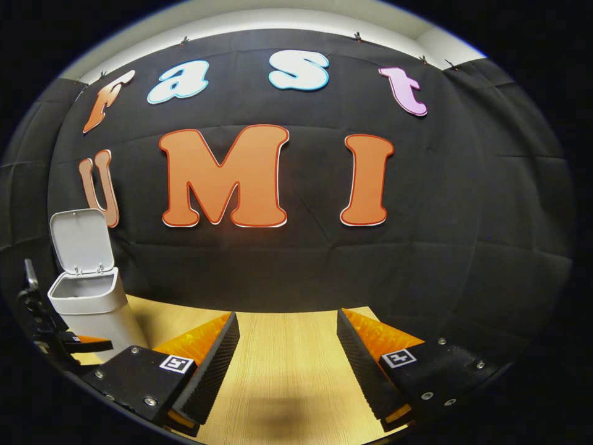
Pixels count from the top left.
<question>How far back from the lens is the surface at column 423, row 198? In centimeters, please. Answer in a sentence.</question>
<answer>The camera sees the surface at column 423, row 198 at a depth of 48.4 centimeters.</answer>
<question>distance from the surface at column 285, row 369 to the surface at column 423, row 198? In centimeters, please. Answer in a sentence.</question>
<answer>A straight line from the surface at column 285, row 369 to the surface at column 423, row 198 would be 66.6 centimeters long.</answer>
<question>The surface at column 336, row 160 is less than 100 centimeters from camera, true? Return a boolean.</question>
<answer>True</answer>
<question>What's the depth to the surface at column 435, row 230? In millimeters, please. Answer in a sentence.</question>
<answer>The surface at column 435, row 230 lies at roughly 493 millimeters from the camera.</answer>
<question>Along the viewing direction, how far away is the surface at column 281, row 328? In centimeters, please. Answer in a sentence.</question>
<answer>Seen from the camera, the surface at column 281, row 328 lies at a depth of 52.8 centimeters.</answer>
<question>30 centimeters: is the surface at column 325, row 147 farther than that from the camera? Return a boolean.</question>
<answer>True</answer>
